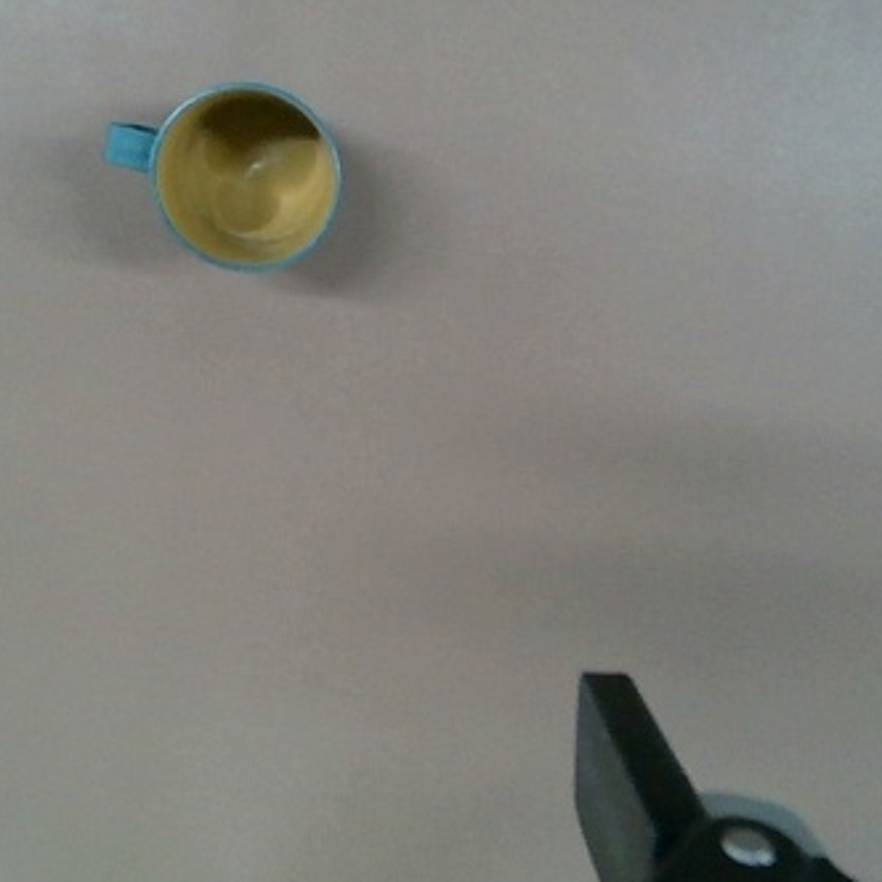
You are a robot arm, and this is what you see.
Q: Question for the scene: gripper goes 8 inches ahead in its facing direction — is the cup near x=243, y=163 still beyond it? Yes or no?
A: yes
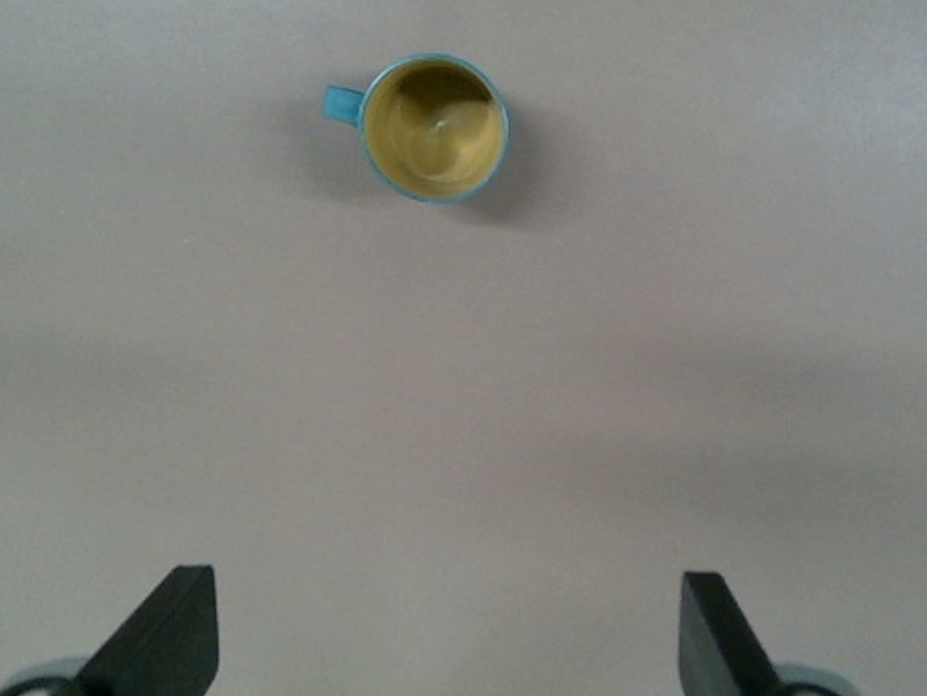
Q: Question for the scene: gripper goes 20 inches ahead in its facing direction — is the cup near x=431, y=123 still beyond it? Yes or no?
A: no
